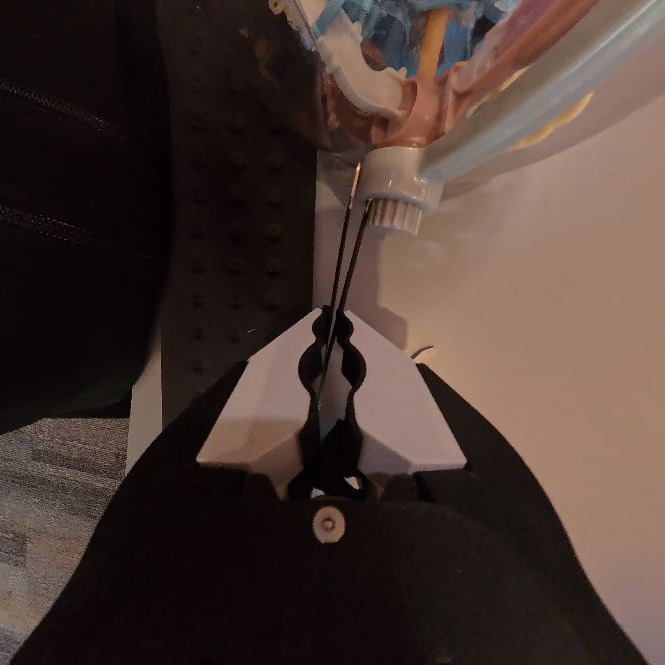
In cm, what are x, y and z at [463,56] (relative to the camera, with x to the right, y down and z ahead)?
(4.3, -9.1, 9.2)

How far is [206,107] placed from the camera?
170 millimetres

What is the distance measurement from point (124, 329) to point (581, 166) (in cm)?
31.0

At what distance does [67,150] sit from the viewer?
12.2 cm

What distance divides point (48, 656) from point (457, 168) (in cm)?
13.6

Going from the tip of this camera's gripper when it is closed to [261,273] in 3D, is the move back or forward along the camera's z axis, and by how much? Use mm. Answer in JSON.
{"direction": "forward", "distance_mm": 27}

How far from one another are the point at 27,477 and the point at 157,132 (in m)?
1.659

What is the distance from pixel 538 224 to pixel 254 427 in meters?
0.208

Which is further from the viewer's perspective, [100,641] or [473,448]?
[473,448]

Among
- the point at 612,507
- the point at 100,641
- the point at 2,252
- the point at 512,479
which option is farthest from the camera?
the point at 612,507

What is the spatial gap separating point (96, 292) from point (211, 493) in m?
0.153

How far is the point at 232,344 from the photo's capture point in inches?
7.24

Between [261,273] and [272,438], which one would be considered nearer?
[272,438]

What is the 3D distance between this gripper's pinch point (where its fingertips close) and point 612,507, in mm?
233

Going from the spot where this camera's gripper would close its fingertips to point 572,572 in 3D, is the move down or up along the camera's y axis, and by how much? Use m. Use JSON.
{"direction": "down", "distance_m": 0.056}

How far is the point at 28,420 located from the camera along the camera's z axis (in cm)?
18.0

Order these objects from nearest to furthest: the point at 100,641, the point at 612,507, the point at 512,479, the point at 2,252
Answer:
the point at 100,641
the point at 512,479
the point at 2,252
the point at 612,507

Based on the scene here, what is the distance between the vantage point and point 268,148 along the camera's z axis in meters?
0.173

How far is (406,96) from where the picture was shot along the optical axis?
3.40 inches

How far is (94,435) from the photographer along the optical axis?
3.577ft

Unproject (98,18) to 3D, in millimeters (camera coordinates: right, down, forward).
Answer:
(-112, -150, 133)

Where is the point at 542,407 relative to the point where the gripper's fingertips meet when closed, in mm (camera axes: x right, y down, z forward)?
(141, 65, 35)

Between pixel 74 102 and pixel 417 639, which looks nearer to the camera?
pixel 417 639

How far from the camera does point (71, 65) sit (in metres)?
0.121

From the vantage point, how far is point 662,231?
17.1cm

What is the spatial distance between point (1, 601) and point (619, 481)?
2204 millimetres

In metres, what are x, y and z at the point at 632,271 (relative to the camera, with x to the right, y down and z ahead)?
(0.188, -0.038, 0.175)
